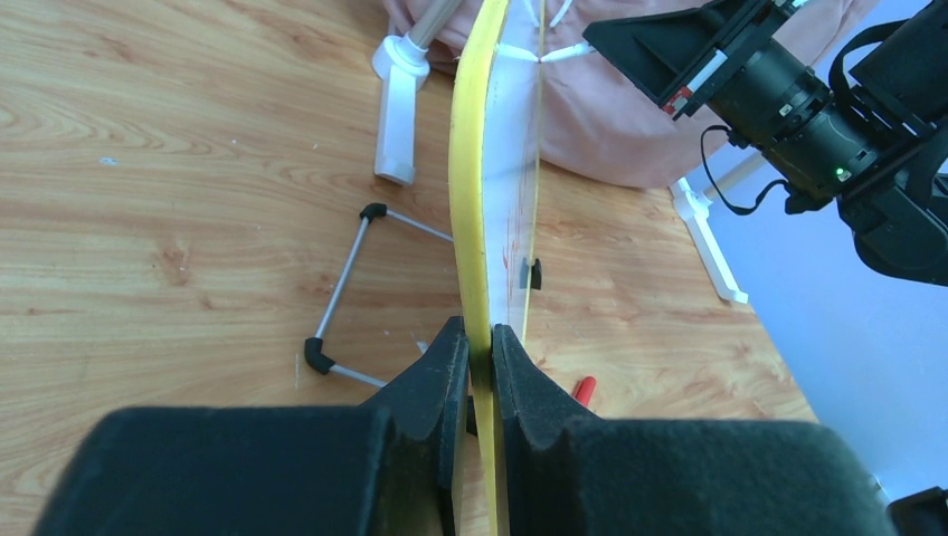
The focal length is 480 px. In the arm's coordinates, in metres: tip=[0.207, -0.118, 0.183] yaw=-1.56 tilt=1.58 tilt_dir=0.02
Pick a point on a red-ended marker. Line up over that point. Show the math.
Red-ended marker: pixel (584, 384)
Where the gripper would land: (305, 483)
Gap right in the picture ≈ 0.216 m
Gap up in the picture ≈ 0.123 m
Picture right, in the arm's axes = (cos(yaw), sin(yaw)) = (cos(-1.56), sin(-1.56)) = (0.011, -1.000)
Picture up, in the arm's axes = (-sin(yaw), cos(yaw)) = (1.000, 0.011)
Move = gap right · picture right + gap up · picture up = 0.216 · (0.011, -1.000) + 0.123 · (1.000, 0.011) = (0.125, -0.215) m
New position = tip + move = (0.207, -0.118) + (0.125, -0.215) = (0.332, -0.333) m
Length of the move = √(0.125² + (-0.215)²) = 0.249 m
Lined up already (within 0.02 m)? 0.249 ≥ 0.02, so no
